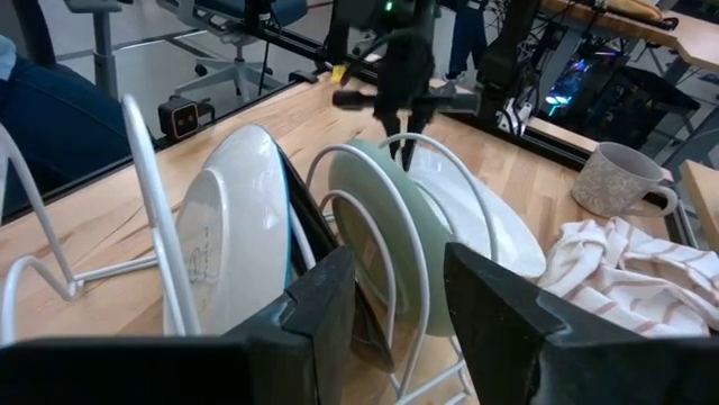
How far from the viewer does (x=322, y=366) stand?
0.066 meters

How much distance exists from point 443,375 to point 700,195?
82.5cm

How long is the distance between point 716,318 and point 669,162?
2467 mm

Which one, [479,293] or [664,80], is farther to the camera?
[664,80]

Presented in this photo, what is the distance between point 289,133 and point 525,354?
59.5 centimetres

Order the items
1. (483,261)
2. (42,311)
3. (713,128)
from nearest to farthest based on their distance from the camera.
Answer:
(483,261)
(42,311)
(713,128)

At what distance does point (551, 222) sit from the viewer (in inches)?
22.87

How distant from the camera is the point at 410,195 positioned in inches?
8.71

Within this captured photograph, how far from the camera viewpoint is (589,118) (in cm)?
285.4

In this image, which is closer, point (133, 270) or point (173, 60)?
point (133, 270)

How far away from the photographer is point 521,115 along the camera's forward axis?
2.565 feet

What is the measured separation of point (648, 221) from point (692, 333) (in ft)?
0.991

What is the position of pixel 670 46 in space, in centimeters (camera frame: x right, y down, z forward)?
(160.3, -80.3, 184.6)

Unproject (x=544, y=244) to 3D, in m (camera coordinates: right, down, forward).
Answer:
(0.277, 0.060, 0.536)

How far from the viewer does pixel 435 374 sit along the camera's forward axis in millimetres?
351

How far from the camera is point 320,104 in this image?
72.1 centimetres

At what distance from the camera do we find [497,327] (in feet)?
0.229

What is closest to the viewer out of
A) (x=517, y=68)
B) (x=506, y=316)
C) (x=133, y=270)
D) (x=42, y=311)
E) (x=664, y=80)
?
(x=506, y=316)

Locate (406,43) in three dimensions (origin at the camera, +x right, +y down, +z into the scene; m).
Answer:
(0.053, -0.172, 0.390)

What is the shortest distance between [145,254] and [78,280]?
2.39 inches

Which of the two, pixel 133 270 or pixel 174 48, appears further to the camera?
pixel 174 48

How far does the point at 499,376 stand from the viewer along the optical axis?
0.070m

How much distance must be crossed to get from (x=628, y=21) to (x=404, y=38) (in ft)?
7.203
